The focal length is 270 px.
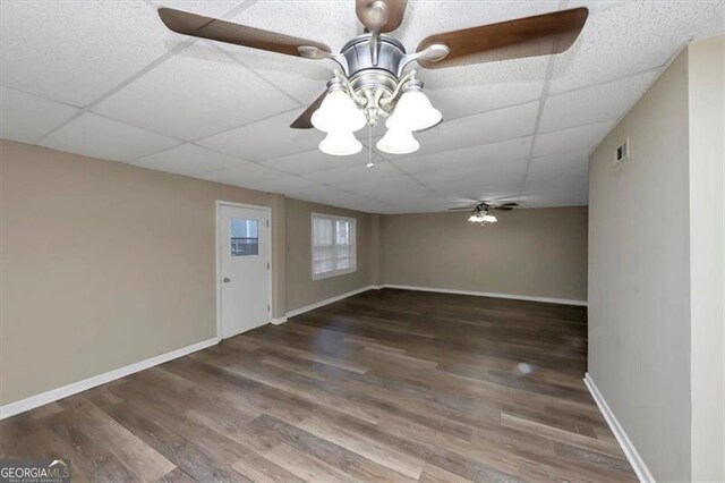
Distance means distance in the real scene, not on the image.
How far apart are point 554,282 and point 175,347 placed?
732 centimetres

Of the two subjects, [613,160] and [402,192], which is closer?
[613,160]

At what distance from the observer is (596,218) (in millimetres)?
2389

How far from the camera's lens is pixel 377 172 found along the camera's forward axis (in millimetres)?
3125

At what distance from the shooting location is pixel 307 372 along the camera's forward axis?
2.95m

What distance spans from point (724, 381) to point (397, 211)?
245 inches

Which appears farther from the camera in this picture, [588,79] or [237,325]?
[237,325]

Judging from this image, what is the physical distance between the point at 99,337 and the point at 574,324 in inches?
256

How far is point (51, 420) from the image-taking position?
215 centimetres

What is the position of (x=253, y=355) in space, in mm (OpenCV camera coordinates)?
(-1370, 1427, 3383)

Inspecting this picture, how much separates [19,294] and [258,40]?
10.1ft

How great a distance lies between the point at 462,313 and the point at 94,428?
5.18 metres

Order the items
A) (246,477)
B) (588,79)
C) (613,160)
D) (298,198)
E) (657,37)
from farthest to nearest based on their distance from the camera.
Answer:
1. (298,198)
2. (613,160)
3. (246,477)
4. (588,79)
5. (657,37)

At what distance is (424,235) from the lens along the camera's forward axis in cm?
766

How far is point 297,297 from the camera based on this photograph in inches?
207

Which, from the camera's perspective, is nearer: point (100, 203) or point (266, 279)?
point (100, 203)

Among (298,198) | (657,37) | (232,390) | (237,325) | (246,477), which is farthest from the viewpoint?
(298,198)

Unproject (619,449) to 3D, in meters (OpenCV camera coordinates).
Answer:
(1.74, 1.41, 1.83)

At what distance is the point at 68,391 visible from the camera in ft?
8.16

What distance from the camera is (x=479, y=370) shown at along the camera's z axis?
299 centimetres

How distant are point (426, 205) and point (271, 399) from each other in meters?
4.77

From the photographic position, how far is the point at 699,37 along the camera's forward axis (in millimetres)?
1101

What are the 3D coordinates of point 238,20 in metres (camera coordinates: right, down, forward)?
(-0.46, -0.83, 1.01)
